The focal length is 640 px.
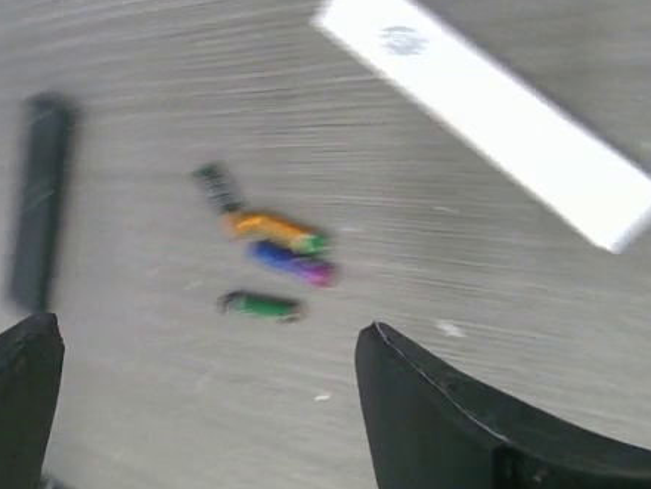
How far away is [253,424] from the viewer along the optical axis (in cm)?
35.0

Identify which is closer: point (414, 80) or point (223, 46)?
point (414, 80)

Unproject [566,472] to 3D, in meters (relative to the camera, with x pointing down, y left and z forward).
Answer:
(0.022, -0.022, 0.064)

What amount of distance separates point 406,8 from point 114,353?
27.1 cm

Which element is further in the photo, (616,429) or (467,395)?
(616,429)

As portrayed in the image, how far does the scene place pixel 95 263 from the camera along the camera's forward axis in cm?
39.8

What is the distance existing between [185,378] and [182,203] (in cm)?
10.5

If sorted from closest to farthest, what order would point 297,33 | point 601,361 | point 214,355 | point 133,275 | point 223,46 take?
point 601,361
point 297,33
point 223,46
point 214,355
point 133,275

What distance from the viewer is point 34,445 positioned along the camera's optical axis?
0.12m

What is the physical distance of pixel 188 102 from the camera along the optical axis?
343mm

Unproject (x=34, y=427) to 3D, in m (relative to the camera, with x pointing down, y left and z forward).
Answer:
(0.036, 0.057, 0.118)

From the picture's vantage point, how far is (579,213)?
0.842 ft

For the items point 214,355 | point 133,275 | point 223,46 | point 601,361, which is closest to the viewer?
point 601,361

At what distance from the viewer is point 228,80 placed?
1.074ft

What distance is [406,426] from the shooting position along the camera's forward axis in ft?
0.36

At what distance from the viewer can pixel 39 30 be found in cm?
39.5

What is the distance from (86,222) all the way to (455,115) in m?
0.24

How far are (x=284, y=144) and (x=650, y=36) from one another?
6.04 inches

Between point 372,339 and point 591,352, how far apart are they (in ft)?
0.52

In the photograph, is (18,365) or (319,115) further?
(319,115)

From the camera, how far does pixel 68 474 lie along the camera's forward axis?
445 mm

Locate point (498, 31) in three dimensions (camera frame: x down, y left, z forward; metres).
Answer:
(-0.082, -0.065, 0.262)

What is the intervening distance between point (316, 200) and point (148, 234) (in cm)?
11.7
